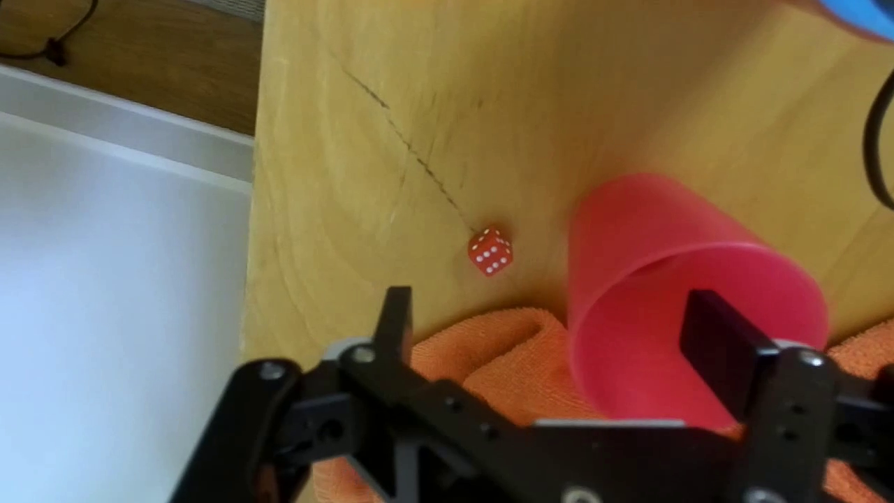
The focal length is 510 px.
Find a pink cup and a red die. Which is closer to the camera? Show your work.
Pink cup: pixel (642, 216), depth ≈ 17.4 cm
Red die: pixel (490, 252), depth ≈ 22.8 cm
Depths: 17.4 < 22.8
Closer: pink cup
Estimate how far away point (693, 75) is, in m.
0.200
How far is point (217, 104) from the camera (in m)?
1.050
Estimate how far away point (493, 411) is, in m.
0.091
